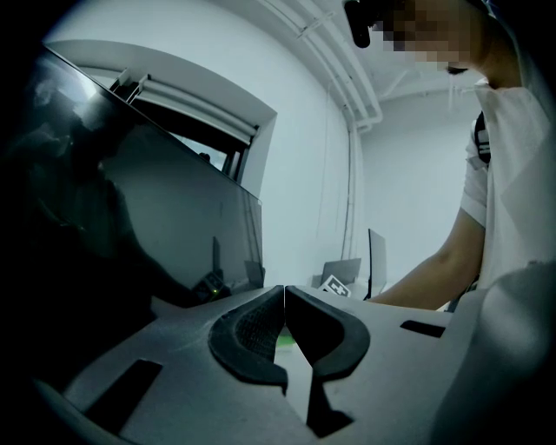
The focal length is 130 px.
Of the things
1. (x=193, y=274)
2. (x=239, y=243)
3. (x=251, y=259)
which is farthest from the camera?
(x=251, y=259)

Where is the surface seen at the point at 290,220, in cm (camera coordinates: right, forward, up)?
(4.6, 68.7, 0.4)

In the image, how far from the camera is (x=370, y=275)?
1.606ft

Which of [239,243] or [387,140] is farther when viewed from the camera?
[387,140]

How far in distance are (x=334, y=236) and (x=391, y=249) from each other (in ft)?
2.500

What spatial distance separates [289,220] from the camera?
684 millimetres

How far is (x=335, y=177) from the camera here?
1098 millimetres

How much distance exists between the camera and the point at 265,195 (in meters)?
0.567

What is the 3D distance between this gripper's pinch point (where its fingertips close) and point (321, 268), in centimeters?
93.7

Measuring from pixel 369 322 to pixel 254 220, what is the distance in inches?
11.44

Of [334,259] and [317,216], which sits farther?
[334,259]

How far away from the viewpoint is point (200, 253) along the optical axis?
138 mm

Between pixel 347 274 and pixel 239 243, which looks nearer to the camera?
pixel 239 243

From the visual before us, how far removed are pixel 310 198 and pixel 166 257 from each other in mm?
796

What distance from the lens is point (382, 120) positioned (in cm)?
136.3

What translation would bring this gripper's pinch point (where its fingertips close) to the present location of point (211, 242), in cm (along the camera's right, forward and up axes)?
(-10.0, 4.9, 2.5)

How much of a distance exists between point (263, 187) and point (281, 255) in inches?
13.42

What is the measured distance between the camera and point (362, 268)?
4.364ft

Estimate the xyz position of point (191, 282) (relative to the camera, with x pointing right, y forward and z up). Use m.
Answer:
(-0.099, 0.120, -0.067)

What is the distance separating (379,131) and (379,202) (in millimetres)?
1091

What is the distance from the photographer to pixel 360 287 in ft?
3.471

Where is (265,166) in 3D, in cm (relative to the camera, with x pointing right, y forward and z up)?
(-7.4, 56.4, 24.7)

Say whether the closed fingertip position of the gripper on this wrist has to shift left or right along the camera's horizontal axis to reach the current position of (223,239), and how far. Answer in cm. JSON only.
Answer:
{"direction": "left", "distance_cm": 9.5}

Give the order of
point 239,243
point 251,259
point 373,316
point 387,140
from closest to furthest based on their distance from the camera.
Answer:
point 373,316 < point 239,243 < point 251,259 < point 387,140

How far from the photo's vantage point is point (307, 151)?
2.574ft

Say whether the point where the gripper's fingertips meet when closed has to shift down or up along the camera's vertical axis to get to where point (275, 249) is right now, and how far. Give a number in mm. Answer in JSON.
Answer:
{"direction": "down", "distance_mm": 84}

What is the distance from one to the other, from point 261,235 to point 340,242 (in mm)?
1054
